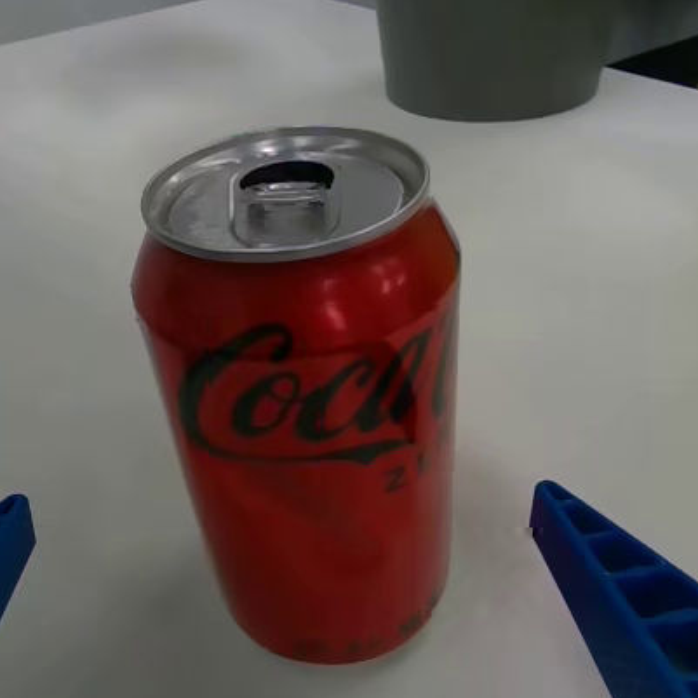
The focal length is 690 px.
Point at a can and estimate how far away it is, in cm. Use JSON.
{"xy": [302, 333], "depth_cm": 11.1}
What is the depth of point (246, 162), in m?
0.143
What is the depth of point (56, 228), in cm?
40.7
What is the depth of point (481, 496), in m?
0.215
